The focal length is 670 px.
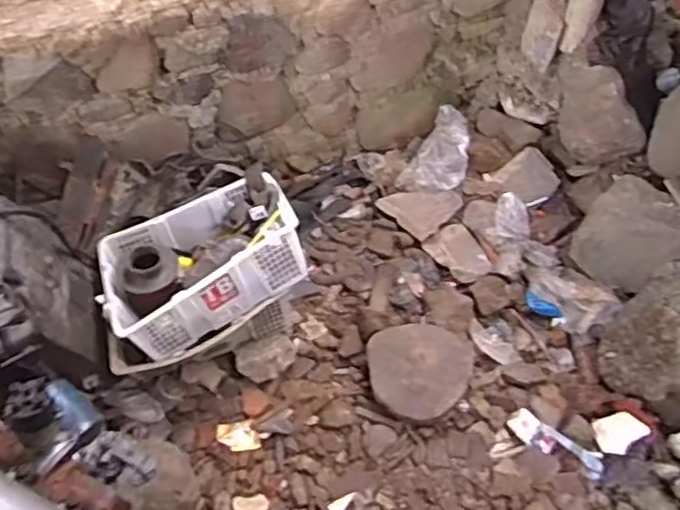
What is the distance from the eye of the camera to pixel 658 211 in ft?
5.539

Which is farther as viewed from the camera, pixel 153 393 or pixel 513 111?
pixel 513 111

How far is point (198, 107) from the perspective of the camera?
5.805 feet

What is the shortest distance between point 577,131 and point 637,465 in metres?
0.898

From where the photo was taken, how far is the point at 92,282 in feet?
5.232

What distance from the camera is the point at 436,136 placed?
2042 millimetres

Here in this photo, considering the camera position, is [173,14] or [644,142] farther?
[644,142]

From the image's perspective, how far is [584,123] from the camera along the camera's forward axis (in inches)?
74.28

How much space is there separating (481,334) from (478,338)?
0.014 meters

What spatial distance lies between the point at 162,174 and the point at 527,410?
1.112 metres

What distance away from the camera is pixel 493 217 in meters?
1.938

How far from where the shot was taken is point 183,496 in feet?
4.529

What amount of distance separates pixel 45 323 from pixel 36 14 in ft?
2.423

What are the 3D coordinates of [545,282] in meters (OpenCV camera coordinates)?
(0.546, 0.071, 1.815)

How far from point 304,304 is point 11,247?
2.530 ft

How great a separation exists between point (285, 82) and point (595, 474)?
123.5 cm

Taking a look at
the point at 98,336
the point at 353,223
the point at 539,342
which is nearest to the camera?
the point at 98,336

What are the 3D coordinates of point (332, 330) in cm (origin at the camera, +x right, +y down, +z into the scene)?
(-2.2, 19.9, 178.0)

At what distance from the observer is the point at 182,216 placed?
172.8cm

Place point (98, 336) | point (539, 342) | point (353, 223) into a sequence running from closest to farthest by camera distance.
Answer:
1. point (98, 336)
2. point (539, 342)
3. point (353, 223)

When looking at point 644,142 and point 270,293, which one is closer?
point 270,293

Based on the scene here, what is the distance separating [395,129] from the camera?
201.8cm

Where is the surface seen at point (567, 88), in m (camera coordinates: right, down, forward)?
(0.635, -0.468, 1.877)
